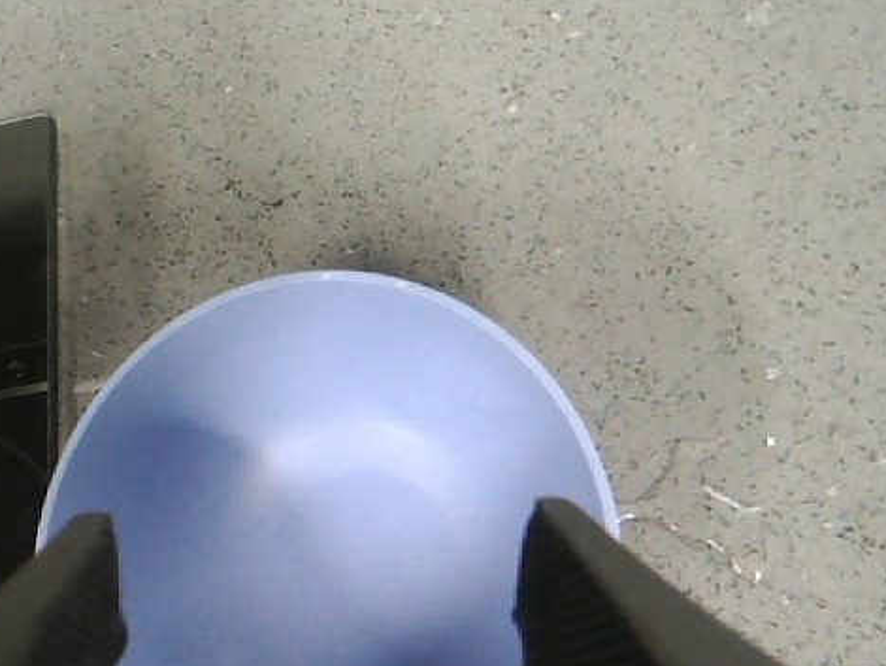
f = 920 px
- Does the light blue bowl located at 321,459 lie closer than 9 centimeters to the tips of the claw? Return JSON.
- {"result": false}
